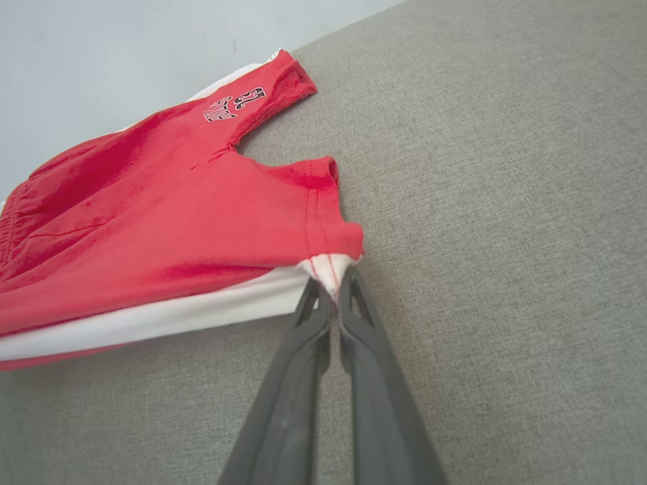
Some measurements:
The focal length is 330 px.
What depth would a depth sensor at the camera report for the surface at x=619, y=289 (mm)?
Answer:
approx. 129 mm
The surface at x=274, y=154 — depth (mm)?
Answer:
approx. 269 mm
Estimate how far from the lens the surface at x=453, y=105 is. (Unit: mm)
Answer:
approx. 228 mm
For the surface at x=98, y=112 and the surface at x=414, y=345, whose distance to the camera is larger?
Answer:
the surface at x=98, y=112
